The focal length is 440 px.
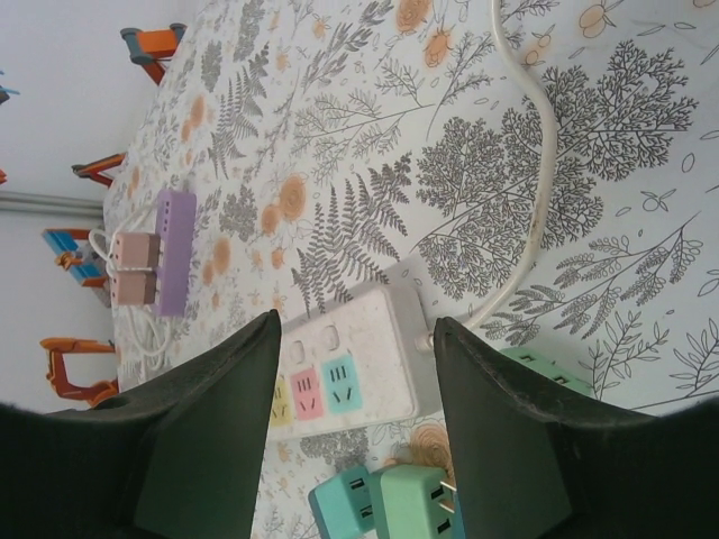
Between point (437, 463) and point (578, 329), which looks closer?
point (578, 329)

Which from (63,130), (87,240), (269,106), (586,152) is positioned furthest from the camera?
(87,240)

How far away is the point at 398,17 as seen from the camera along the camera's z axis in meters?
0.296

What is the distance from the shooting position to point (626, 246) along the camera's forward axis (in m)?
0.193

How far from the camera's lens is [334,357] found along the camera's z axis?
29.5 cm

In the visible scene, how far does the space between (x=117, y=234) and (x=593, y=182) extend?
20.51 inches

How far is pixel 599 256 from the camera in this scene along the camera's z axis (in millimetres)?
201

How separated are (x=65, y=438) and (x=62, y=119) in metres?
0.849

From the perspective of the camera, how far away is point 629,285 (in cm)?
19.2

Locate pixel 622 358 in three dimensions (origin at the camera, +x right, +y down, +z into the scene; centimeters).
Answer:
(11.5, 4.0, 19.4)

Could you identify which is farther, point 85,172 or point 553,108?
point 85,172

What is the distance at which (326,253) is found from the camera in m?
0.353

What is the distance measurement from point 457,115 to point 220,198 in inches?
12.59

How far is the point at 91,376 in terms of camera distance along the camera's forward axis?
2.791 feet

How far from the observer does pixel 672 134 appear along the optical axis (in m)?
0.181

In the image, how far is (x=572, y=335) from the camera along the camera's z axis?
210 mm

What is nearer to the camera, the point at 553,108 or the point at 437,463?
the point at 553,108

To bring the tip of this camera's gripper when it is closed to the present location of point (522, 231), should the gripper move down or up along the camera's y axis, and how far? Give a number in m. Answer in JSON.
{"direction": "up", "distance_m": 0.038}

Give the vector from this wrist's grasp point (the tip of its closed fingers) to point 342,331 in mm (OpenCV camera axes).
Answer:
(-11, 23, 140)

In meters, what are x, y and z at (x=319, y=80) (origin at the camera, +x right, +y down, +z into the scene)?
(-0.035, -0.154, 0.362)

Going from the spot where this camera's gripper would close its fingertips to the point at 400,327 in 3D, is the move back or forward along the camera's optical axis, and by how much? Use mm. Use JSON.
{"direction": "forward", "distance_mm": 106}

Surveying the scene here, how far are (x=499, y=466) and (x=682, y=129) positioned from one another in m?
0.172

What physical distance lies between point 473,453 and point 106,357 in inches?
37.84

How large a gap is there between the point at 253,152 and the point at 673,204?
1.197 ft

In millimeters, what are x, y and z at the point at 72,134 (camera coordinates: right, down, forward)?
(-493, -228, 746)

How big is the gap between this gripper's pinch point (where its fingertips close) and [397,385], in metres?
0.115

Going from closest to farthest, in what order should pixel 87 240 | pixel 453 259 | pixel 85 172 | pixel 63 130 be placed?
pixel 453 259 < pixel 63 130 < pixel 85 172 < pixel 87 240
